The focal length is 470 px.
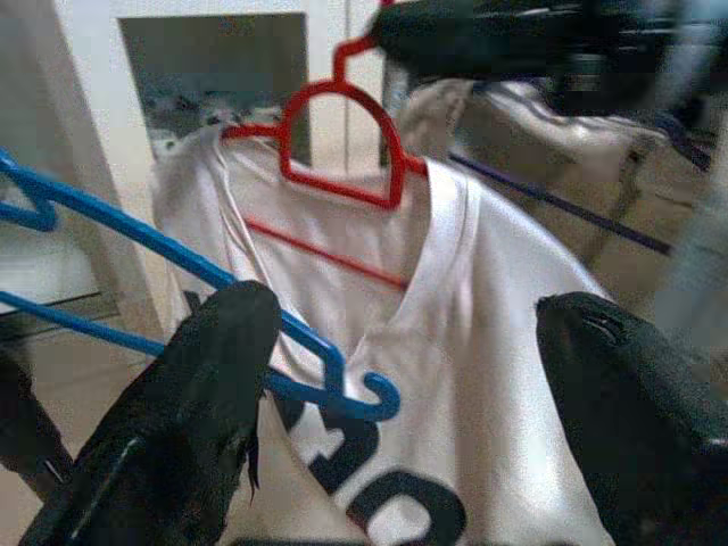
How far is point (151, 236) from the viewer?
15.3cm

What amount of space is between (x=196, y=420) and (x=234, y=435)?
0.053 feet

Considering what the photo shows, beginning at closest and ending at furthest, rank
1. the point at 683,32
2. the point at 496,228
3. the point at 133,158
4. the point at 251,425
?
the point at 251,425 → the point at 683,32 → the point at 496,228 → the point at 133,158

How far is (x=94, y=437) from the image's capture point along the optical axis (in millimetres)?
59

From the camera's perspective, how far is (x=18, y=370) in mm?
246

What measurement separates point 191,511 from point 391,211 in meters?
0.242

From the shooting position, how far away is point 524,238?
0.867 feet

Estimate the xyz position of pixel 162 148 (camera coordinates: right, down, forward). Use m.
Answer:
(-0.312, -0.197, 0.692)

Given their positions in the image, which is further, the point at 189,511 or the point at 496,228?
the point at 496,228

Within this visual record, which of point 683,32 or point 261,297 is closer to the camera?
point 261,297

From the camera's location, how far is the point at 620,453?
71 millimetres

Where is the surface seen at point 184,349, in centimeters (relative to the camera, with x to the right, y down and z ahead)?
(-2.8, 1.1, 7.1)

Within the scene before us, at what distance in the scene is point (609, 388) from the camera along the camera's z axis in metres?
0.073

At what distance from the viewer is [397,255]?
29.8 centimetres

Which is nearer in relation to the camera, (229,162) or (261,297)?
(261,297)

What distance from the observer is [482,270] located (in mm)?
272

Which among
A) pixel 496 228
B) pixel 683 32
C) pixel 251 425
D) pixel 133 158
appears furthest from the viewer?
pixel 133 158

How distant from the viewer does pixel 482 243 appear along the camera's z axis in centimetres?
27.0

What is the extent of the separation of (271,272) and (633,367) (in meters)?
0.282

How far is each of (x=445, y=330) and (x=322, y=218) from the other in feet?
0.364

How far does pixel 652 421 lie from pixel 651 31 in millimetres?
146

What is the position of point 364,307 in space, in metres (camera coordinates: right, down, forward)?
(-0.002, 0.020, 0.313)

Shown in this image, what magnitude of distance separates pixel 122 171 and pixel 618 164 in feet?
2.039
